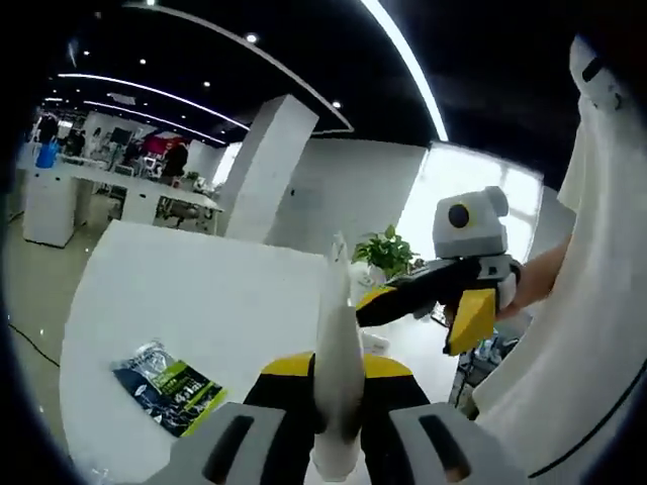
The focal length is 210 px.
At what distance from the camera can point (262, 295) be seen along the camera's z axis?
0.60 m

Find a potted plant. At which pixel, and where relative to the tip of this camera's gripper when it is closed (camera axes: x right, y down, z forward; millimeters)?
(384, 250), offset (288, -86, 1043)

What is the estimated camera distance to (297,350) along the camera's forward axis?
16.52 inches

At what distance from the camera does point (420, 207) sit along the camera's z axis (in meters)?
2.58

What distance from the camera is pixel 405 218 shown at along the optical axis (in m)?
2.67

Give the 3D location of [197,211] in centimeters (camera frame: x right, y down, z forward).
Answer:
(-215.2, -70.9, 284.0)

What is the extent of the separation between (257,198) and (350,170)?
1504mm

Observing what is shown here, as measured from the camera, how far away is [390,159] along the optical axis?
9.303 feet

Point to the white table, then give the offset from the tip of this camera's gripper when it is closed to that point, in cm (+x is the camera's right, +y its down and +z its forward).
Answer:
(202, 294), offset (-32.4, 4.5, 33.1)

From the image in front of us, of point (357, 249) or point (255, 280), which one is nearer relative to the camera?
point (255, 280)

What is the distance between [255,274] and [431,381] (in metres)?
0.67

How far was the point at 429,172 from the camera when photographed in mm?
2540

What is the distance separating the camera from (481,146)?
6.852ft

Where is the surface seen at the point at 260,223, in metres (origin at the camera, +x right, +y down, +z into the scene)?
(-1.028, -0.459, 2.862)

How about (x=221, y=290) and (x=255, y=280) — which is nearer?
(x=221, y=290)

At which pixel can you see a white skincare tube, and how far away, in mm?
(339, 333), 80 mm

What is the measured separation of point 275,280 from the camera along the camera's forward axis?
765 mm

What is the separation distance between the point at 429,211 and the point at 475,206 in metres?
2.64

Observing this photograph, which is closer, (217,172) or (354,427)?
(354,427)

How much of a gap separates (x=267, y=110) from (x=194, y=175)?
260.0cm
